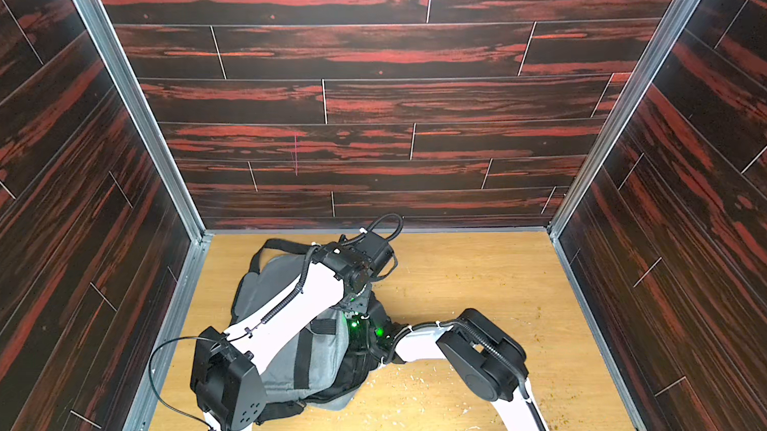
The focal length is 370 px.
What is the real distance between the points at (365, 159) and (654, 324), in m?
0.796
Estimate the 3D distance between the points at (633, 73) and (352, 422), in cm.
103.8
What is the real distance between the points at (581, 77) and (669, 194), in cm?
33.0
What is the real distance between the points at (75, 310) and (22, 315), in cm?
11.8
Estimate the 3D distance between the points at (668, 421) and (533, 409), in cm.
46.5
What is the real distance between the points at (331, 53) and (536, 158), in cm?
62.2
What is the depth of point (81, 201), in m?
0.749
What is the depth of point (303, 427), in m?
0.848
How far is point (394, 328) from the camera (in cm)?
82.9
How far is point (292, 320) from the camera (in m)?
0.512
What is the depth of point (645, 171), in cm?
86.3
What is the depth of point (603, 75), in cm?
87.1
